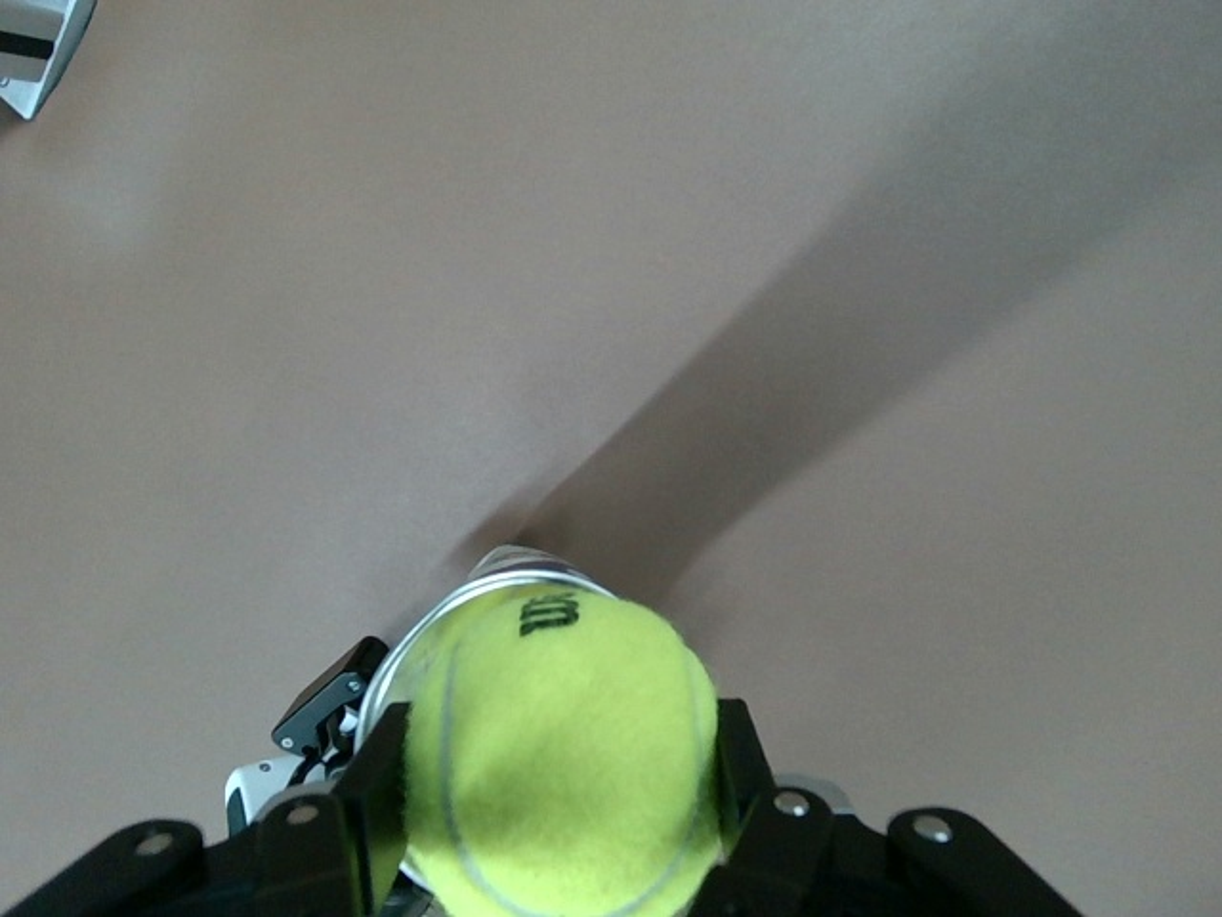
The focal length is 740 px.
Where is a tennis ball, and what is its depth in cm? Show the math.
Pixel: (562, 730)
Edge pixels: (405, 751), (713, 751)
Apparent span = 713 − 405 = 308 px
Real span ≈ 5.5 cm
Distance from the camera = focal length × real span / apparent span = 740 × 5.5 / 308 = 13.2 cm
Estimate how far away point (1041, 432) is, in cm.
31.0
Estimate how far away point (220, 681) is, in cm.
47.5
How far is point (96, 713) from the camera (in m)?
0.516
